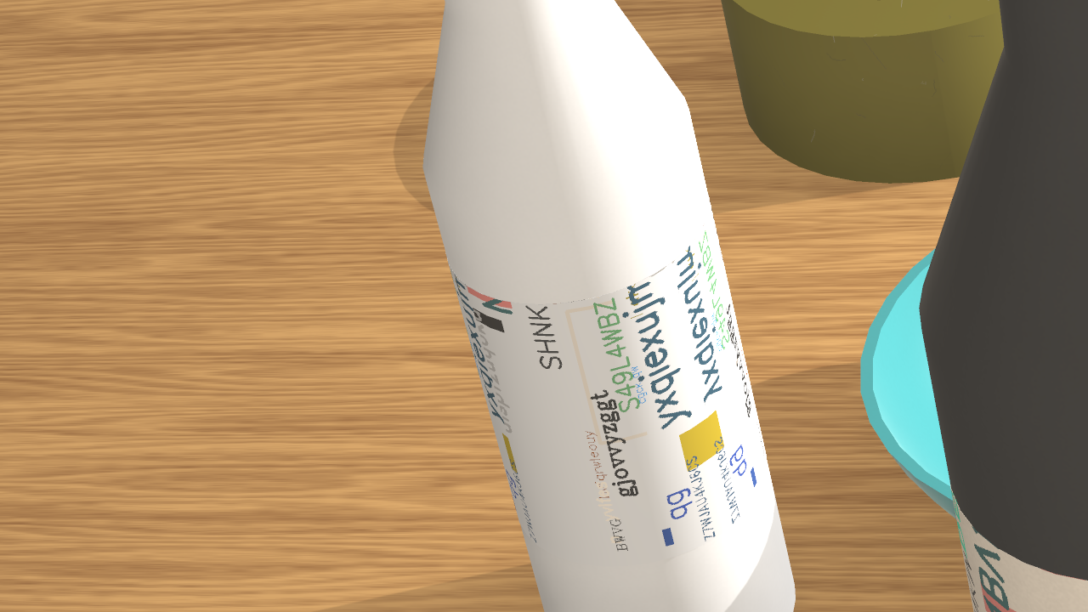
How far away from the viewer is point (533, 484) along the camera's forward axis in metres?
0.84

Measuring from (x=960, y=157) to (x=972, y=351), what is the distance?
387 millimetres

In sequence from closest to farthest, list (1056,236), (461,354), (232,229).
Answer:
(1056,236) < (461,354) < (232,229)

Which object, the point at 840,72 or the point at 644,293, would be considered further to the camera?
the point at 840,72

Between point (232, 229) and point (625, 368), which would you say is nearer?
point (625, 368)

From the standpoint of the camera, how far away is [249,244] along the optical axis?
1057 millimetres

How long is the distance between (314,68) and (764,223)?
0.605 feet

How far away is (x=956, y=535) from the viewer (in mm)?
886

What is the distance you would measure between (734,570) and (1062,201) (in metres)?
0.26

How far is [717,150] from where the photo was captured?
1.04 metres

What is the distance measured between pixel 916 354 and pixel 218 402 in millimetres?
206

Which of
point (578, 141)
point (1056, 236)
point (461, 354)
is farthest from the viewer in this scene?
point (461, 354)

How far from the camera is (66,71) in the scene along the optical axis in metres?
1.16

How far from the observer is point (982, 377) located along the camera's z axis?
62.3 centimetres

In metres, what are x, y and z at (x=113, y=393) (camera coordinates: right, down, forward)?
(-0.118, 0.024, 1.010)

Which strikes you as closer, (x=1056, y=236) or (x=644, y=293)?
(x=1056, y=236)

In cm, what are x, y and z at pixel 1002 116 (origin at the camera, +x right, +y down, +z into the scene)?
(7.6, -3.2, 61.2)

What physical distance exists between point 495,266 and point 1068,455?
20.7 centimetres

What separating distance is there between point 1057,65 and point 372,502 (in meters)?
0.38

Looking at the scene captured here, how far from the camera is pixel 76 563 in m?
0.95

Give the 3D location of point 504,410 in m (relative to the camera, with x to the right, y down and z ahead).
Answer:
(-0.009, 0.023, 0.828)

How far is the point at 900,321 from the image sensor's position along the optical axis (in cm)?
89.5

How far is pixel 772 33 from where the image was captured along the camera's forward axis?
100.5 centimetres
